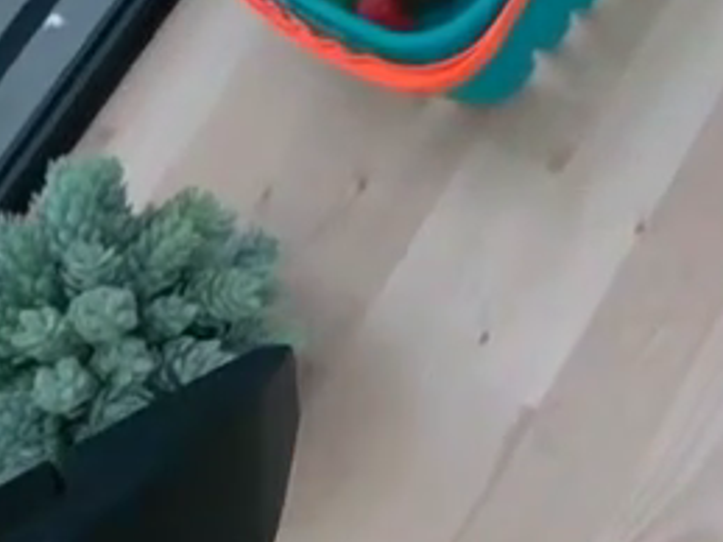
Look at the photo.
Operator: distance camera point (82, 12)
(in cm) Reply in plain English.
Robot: Depth: 177.5 cm.
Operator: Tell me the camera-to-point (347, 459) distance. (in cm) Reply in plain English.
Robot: 41.1 cm.
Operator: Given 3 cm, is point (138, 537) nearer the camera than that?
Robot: no
